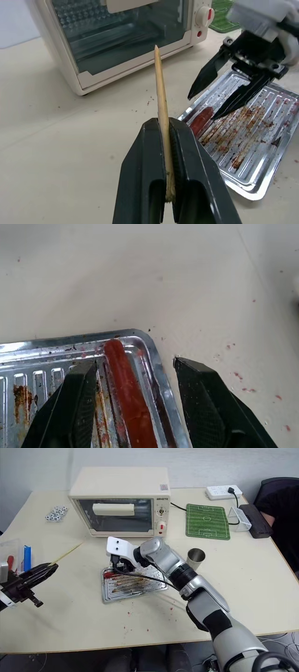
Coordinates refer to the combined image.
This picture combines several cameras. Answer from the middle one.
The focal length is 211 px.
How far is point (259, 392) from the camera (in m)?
0.17
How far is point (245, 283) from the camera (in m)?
0.23
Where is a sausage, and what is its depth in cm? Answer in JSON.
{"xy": [129, 400], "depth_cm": 13.3}
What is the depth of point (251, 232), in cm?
28.2
